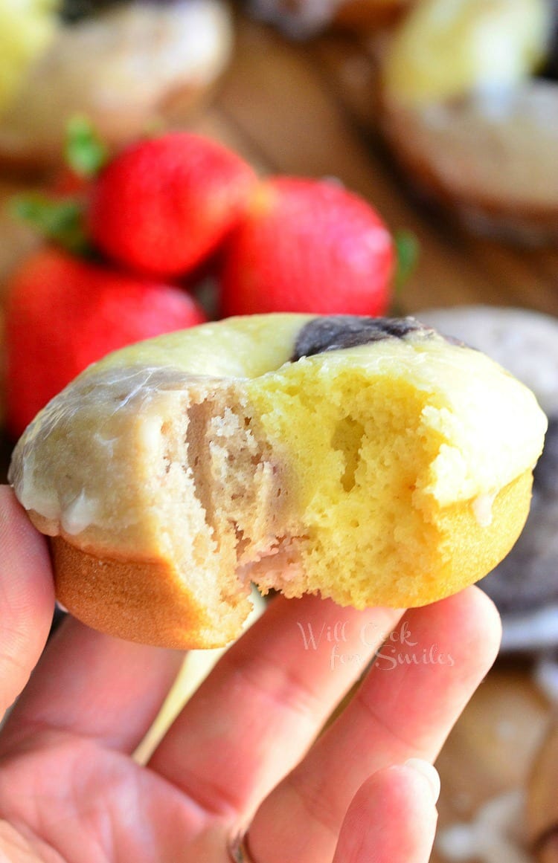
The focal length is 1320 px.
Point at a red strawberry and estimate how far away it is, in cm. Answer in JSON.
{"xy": [307, 253], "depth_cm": 25.9}
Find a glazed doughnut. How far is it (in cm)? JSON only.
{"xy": [277, 473], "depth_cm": 18.3}
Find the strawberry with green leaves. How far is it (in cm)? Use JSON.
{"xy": [76, 322], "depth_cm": 25.5}
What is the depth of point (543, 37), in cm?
30.1
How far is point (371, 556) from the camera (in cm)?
18.2
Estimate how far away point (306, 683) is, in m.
0.210
